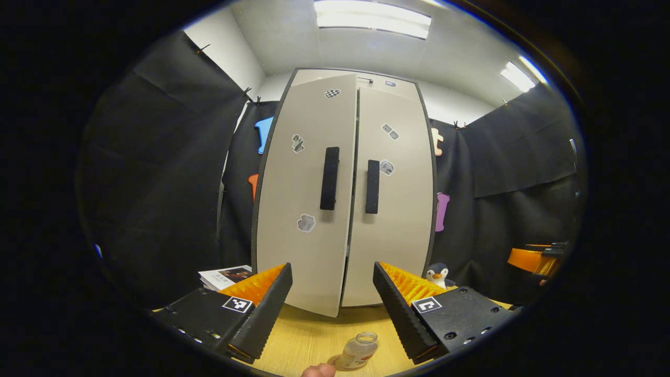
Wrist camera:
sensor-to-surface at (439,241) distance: 0.790 m.
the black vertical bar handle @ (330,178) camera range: 0.336 m.
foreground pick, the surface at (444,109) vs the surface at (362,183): The surface at (362,183).
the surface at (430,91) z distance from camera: 1.448 m.
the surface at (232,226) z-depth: 0.894 m.
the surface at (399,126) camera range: 0.397 m.
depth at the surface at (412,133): 0.405 m.
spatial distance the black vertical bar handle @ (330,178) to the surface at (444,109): 1.959 m.
